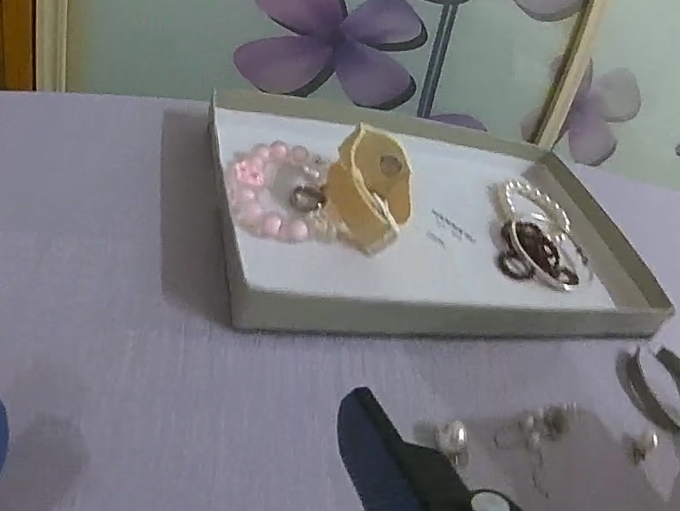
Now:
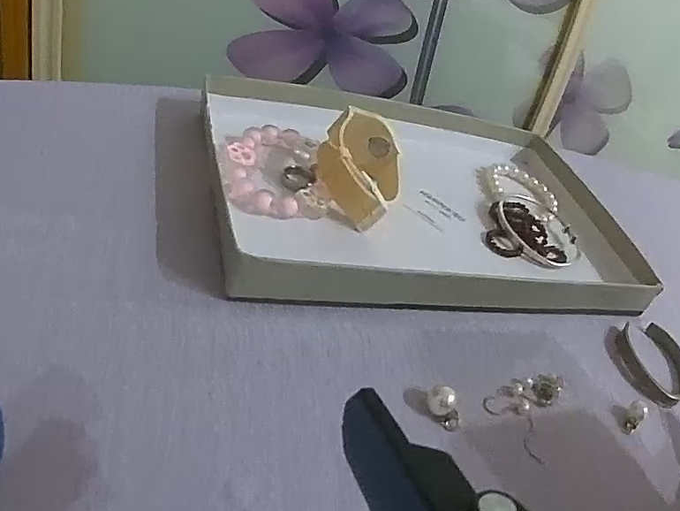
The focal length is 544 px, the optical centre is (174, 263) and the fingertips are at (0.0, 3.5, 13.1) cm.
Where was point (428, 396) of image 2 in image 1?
[438, 432]
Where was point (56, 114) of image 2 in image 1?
[60, 127]
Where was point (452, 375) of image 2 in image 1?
[462, 406]
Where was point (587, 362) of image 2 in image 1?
[598, 390]
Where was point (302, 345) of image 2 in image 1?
[307, 371]
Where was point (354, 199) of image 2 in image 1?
[365, 221]
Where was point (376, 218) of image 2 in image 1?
[387, 242]
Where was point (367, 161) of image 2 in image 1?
[378, 181]
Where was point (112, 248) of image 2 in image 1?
[115, 273]
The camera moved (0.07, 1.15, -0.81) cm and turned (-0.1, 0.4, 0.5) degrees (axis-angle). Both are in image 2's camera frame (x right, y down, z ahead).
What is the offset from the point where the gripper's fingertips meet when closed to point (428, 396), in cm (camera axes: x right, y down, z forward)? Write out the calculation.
In image 1: (438, 432)
Lens distortion: too large to triangulate
Estimated depth ≈ 20.2 cm
Right of the camera ≈ 10.5 cm
Down from the camera ≈ 5.5 cm
Offset = (right, down, depth) - fingertips = (10.5, 5.5, 20.2) - (0.0, 3.5, 13.1) = (10.5, 2.0, 7.1) cm
Would closing now pinch that exact spot? no
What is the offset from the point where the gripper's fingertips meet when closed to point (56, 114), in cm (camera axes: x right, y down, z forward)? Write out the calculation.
In image 1: (60, 127)
Lens distortion: too large to triangulate
Estimated depth ≈ 34.8 cm
Right of the camera ≈ -7.9 cm
Down from the camera ≈ -9.9 cm
Offset = (right, down, depth) - fingertips = (-7.9, -9.9, 34.8) - (0.0, 3.5, 13.1) = (-7.9, -13.4, 21.7) cm
Would closing now pinch that exact spot? no
